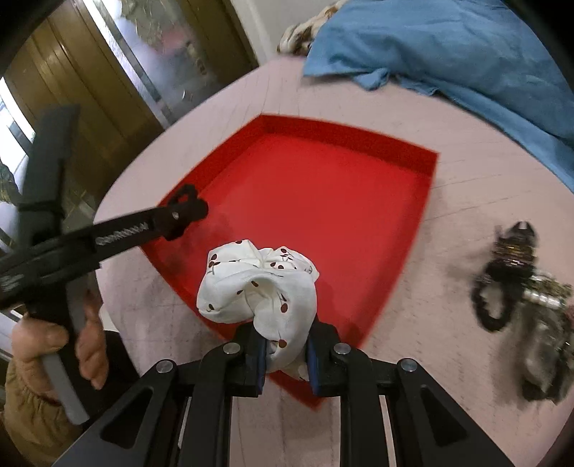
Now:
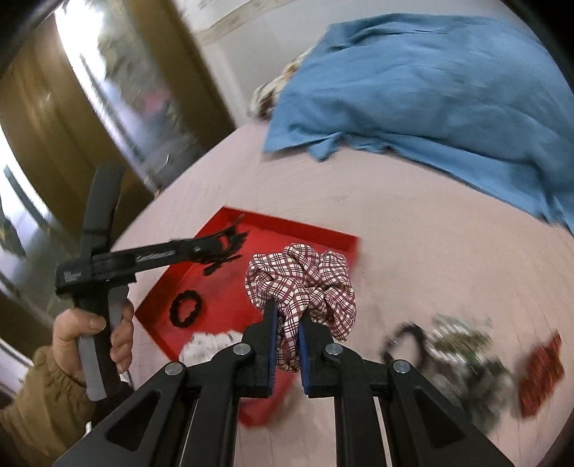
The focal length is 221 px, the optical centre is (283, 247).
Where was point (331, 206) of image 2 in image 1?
[389, 129]
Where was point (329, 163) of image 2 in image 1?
[378, 94]
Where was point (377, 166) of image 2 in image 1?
[431, 105]
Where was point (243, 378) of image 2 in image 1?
on the gripper
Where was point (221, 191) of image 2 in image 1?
[251, 112]
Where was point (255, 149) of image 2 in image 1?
[290, 77]
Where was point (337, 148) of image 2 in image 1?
[385, 83]
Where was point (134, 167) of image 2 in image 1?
[147, 104]
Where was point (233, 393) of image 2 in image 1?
on the gripper
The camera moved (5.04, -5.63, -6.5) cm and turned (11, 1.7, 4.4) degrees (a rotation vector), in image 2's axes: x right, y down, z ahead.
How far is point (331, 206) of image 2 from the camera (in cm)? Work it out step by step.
In image 1: (389, 129)
Lens distortion: too large to triangulate
Estimated depth ≈ 34.0 cm
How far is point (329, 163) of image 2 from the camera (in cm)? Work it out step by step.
In image 1: (378, 94)
Lens distortion: too large to triangulate
Estimated depth ≈ 42.1 cm
